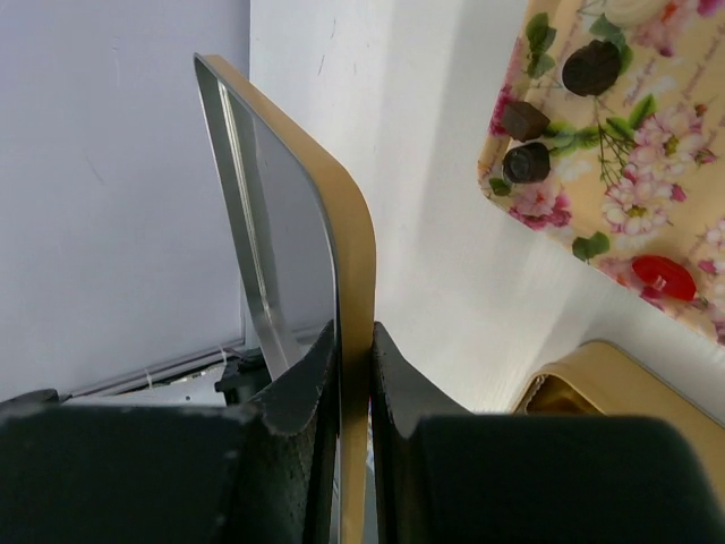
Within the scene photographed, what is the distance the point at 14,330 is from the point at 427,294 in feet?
2.155

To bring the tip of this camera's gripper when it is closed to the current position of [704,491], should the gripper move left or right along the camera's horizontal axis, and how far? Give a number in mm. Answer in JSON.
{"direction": "right", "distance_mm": 26}

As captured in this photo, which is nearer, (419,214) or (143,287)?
(419,214)

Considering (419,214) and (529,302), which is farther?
(419,214)

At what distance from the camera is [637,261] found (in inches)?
9.72

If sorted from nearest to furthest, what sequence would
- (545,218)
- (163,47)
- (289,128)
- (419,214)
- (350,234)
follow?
(350,234)
(289,128)
(545,218)
(419,214)
(163,47)

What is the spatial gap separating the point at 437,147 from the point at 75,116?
493mm

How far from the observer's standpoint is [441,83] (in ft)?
1.143

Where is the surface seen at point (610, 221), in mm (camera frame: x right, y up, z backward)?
(147, 30, -263)

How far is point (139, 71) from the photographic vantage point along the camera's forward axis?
585mm

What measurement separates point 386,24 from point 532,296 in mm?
261

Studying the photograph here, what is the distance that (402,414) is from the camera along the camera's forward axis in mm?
71

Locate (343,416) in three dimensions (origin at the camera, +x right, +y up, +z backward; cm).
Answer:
(-0.6, -3.9, -12.0)

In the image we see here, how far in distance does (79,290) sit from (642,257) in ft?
2.505

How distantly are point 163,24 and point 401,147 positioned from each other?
398 millimetres

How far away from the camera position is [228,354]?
0.939 meters

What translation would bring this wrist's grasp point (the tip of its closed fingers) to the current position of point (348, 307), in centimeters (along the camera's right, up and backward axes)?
(-0.1, 0.9, 3.5)

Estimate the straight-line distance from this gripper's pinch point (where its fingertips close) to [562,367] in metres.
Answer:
0.164

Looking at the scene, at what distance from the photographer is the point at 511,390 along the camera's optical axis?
0.363m

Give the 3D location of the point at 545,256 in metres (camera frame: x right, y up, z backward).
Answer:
(0.126, 0.010, -0.308)

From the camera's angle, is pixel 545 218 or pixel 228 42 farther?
pixel 228 42

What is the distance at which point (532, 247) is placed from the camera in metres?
0.315

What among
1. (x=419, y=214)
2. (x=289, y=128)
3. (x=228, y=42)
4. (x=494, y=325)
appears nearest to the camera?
(x=289, y=128)

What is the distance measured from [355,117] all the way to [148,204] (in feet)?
1.346

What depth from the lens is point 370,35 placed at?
1.320 ft

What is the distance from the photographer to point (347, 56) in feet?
1.442

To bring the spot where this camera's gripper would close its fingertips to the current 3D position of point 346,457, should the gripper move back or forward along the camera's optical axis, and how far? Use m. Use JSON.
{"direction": "back", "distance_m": 0.024}
